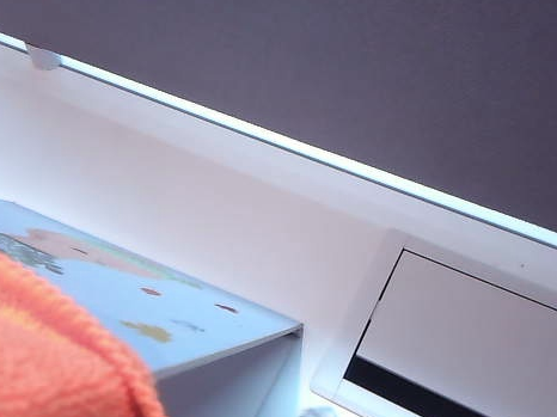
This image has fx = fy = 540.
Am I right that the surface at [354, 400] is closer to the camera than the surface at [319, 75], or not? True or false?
true

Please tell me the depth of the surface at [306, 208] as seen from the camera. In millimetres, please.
350mm

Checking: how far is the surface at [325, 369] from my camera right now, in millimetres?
278mm

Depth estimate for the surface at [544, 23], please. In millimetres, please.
239mm

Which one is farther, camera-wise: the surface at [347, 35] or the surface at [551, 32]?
the surface at [347, 35]

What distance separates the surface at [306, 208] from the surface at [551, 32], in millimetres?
167mm

